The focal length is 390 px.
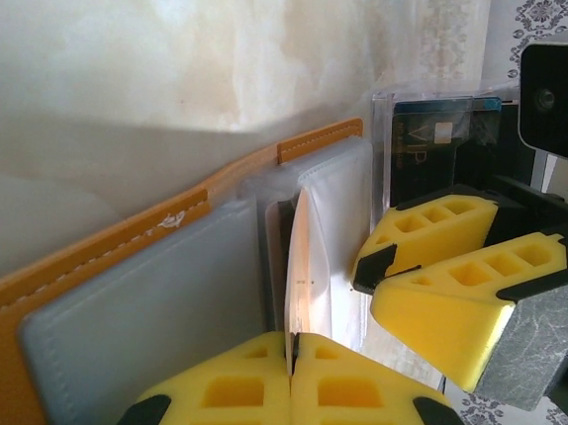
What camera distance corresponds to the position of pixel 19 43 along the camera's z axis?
6.1cm

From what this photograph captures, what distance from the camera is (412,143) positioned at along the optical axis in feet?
0.68

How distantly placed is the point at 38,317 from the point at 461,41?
455mm

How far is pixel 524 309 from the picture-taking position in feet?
0.36

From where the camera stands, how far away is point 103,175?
0.253 feet

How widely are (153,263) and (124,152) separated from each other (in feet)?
0.08

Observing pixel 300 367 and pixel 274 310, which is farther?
pixel 274 310

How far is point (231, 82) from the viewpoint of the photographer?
0.10m

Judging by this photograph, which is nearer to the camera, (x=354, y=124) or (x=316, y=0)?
(x=316, y=0)

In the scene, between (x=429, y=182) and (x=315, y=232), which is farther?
(x=429, y=182)

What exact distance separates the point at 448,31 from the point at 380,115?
0.652ft

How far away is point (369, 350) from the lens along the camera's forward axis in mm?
254

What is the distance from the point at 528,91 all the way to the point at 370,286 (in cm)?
9.8

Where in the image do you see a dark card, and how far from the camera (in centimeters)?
[436,130], 20.2 centimeters

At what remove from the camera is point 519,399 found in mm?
130

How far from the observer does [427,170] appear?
0.689ft

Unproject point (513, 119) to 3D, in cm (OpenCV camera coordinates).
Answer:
(12.4, -5.1, 20.8)

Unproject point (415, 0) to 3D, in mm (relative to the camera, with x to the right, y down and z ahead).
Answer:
(82, -133, 241)
